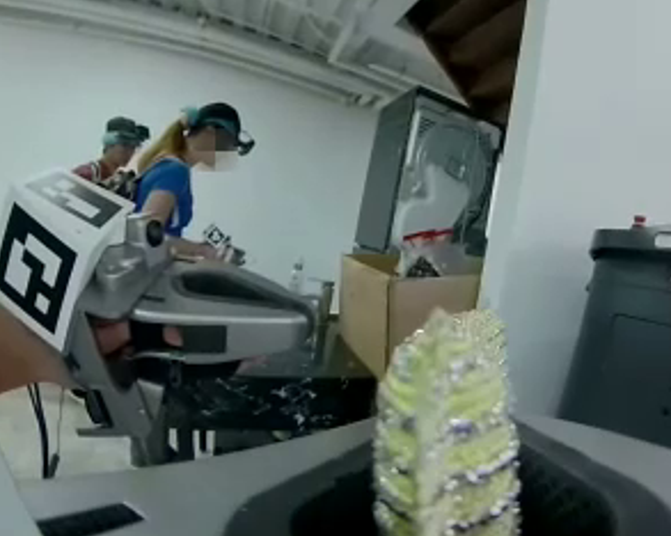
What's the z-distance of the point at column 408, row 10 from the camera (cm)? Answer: The camera is 190.6 cm from the point at column 408, row 10.
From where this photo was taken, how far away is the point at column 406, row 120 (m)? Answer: It's roughly 1.672 m from the lens.
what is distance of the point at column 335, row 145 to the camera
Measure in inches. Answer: Roughly 135.2 in from the viewpoint.
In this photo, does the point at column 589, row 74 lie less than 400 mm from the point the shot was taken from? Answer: No
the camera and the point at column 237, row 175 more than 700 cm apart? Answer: No
